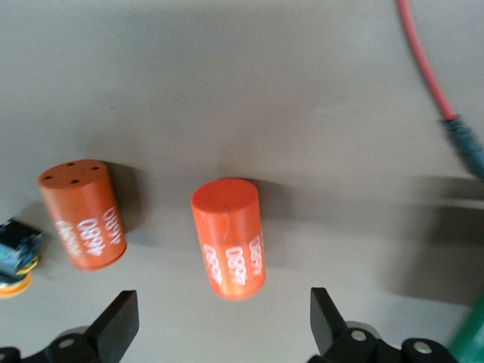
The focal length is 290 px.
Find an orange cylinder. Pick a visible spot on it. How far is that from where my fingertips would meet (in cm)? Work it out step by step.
Where the fingertips would meet: pixel (225, 295), depth ≈ 16.4 cm
Orange cylinder: pixel (76, 188), depth ≈ 20.2 cm
Ahead = object depth − fingertip depth = 20.2 − 16.4 = 3.8 cm
Right of the fingertips ≈ -10.6 cm
Down from the fingertips ≈ -6.0 cm
Straight-line distance = √(ahead² + right² + down²) = √(3.8² + (-10.6)² + (-6.0)²) = 12.8 cm
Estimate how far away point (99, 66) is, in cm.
19.0
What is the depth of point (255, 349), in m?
0.329
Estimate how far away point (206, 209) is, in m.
0.189
